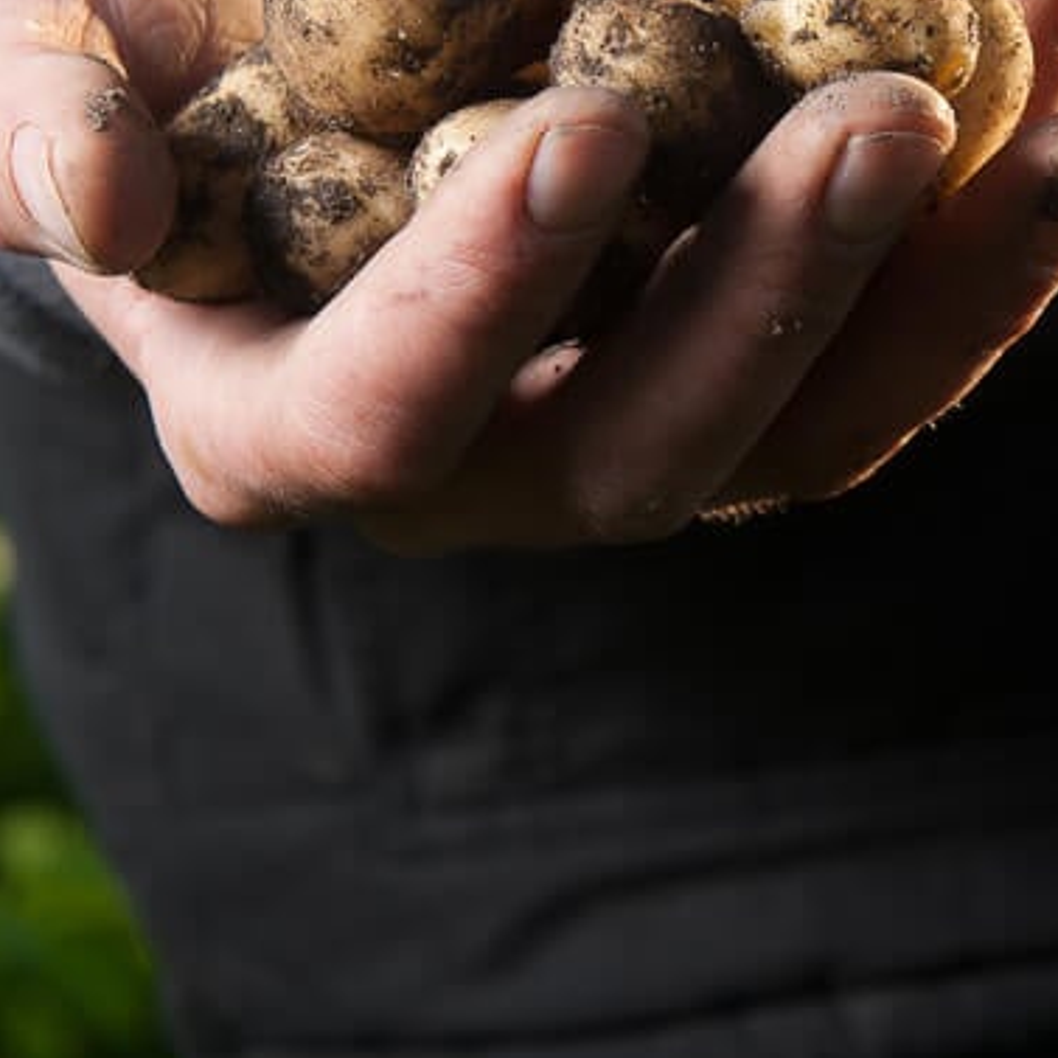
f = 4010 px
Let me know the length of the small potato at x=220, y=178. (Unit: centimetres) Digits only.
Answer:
3.6
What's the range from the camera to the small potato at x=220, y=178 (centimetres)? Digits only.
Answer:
54.9
